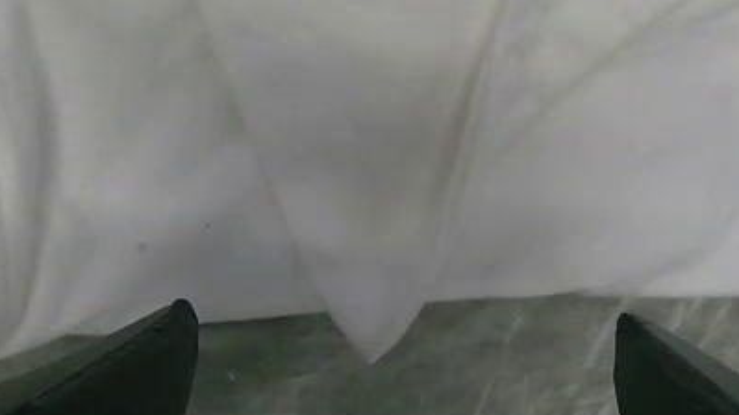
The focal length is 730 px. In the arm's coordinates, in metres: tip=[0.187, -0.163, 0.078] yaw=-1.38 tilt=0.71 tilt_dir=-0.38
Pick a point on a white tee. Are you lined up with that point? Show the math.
White tee: at (354, 54)
Where the gripper would land, going straight down: (315, 236)
Error right in the image ≈ 0.013 m
Error up in the image ≈ 0.050 m
Image right, in the arm's axes = (cos(yaw), sin(yaw)) = (cos(-1.38), sin(-1.38)) = (0.190, -0.982)
Image up, in the arm's axes = (-sin(yaw), cos(yaw)) = (0.982, 0.190)
Move = error right × image right + error up × image up = 0.013 × (0.190, -0.982) + 0.050 × (0.982, 0.190) = (0.052, -0.003) m
Goal = tip + move = (0.187, -0.163) + (0.052, -0.003) = (0.239, -0.166) m
Length of the move = √(0.052² + (-0.003)²) = 0.052 m
Lined up (within 0.02 m)? 0.052 ≥ 0.02, so no
